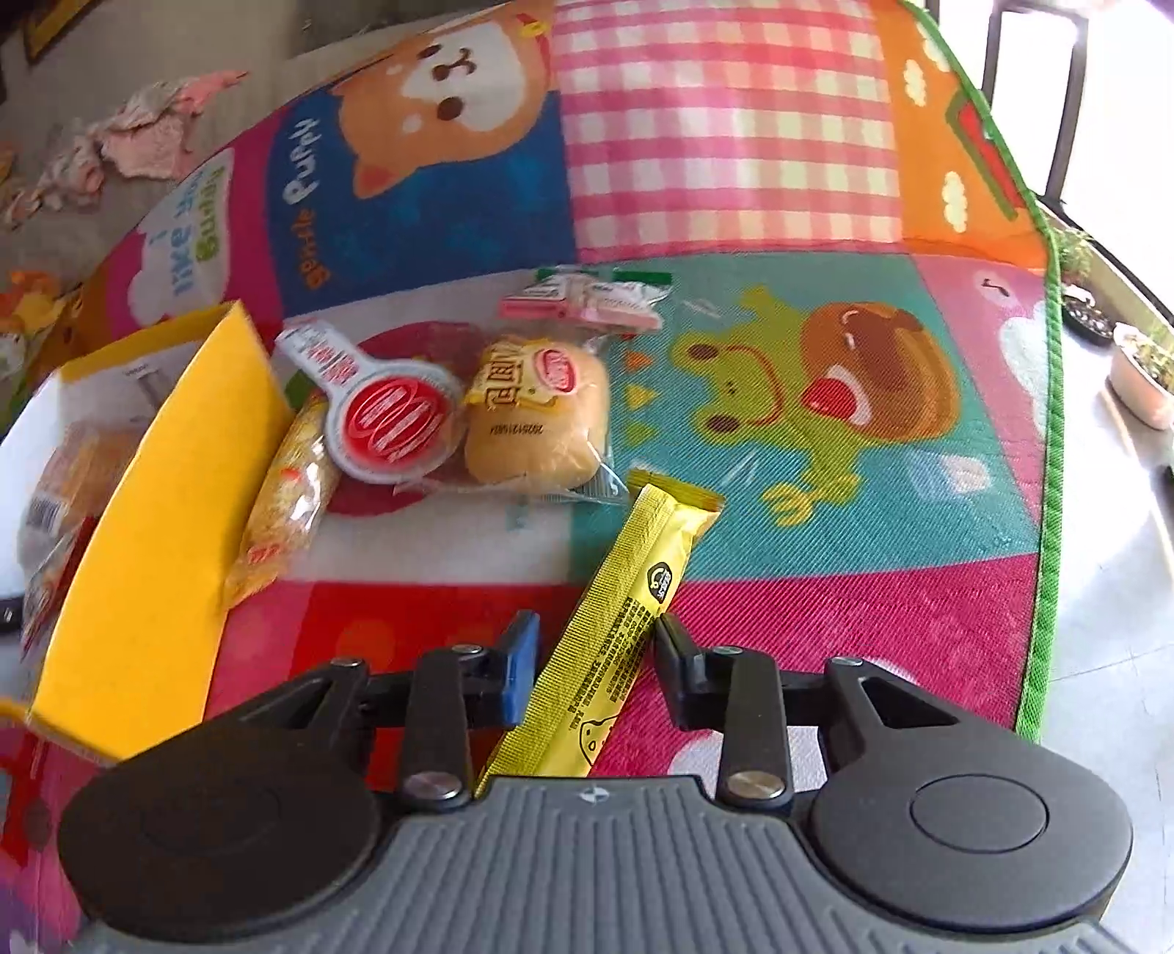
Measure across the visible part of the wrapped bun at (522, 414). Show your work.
Physical size ≈ 5.3 cm
Opposite edges: (464, 410), (608, 421)
Size in pixels = √((608 - 464)² + (421 - 410)²) = 144 px
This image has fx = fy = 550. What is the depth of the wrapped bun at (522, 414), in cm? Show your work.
Depth = focal length · physical size / size in pixels = 550 · 5.3 / 144 = 20.2 cm
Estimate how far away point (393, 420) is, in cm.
21.2
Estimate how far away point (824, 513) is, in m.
0.194
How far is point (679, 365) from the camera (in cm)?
24.7
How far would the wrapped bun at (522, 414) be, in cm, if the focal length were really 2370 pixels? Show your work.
Depth = focal length · physical size / size in pixels = 2370 · 5.3 / 144 = 87.2 cm
